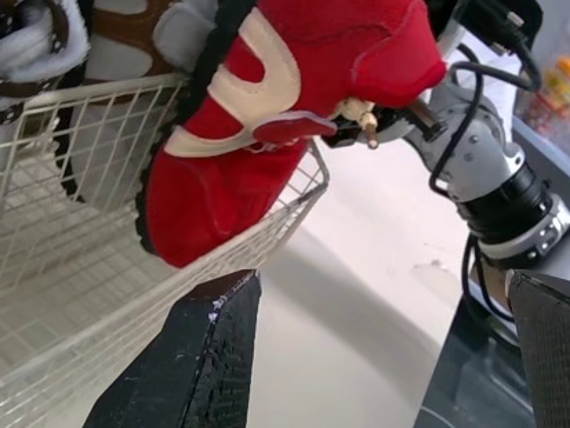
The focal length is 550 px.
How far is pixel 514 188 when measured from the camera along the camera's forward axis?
358 mm

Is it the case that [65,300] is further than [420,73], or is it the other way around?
[65,300]

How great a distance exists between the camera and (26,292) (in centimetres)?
29.7

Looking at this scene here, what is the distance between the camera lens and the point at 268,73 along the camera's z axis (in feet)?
0.67

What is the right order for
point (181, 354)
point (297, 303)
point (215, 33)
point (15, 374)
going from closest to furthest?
point (181, 354) < point (15, 374) < point (215, 33) < point (297, 303)

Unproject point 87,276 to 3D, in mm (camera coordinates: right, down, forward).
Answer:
(-113, 37, 322)

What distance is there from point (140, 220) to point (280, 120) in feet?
0.28

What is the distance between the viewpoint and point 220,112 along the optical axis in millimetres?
217

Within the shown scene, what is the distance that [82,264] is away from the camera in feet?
1.07

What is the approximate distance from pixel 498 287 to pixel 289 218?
18.6 centimetres

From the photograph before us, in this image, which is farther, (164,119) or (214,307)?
(164,119)

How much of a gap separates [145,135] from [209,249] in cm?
5.8

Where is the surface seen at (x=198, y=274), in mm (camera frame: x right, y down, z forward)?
(-39, 28, 250)

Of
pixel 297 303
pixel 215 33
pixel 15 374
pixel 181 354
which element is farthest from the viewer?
pixel 297 303

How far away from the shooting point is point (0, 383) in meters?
0.15

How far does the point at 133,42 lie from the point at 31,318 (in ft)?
0.50

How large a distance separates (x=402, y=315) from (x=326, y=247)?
88mm

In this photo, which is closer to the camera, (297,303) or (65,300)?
(65,300)

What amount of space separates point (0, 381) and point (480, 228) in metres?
0.32

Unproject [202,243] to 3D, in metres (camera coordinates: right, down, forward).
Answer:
(-0.038, 0.014, 0.255)

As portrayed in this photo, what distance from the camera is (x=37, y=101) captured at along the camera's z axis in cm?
17.8

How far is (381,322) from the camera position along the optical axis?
436mm

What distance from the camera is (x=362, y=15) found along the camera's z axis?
0.624 feet
